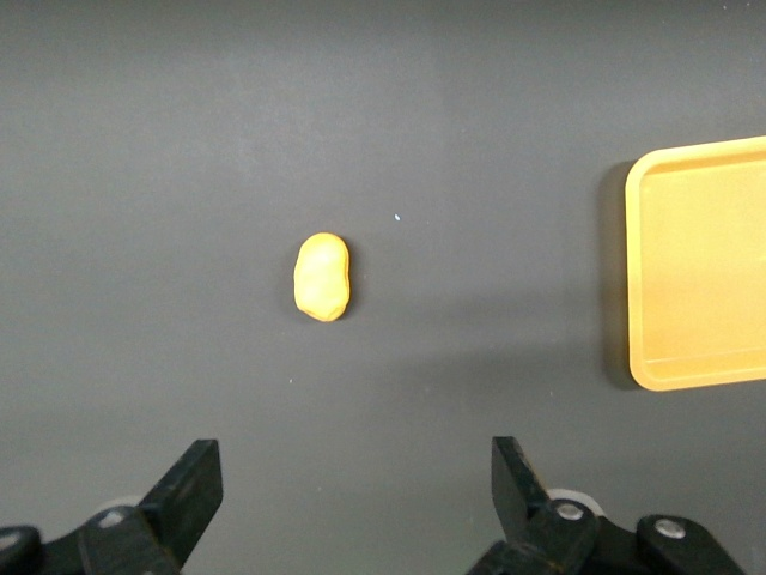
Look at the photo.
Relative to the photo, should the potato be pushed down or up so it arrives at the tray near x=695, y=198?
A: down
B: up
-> B
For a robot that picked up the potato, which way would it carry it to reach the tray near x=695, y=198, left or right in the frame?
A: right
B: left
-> A
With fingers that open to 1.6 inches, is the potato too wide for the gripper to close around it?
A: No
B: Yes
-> B
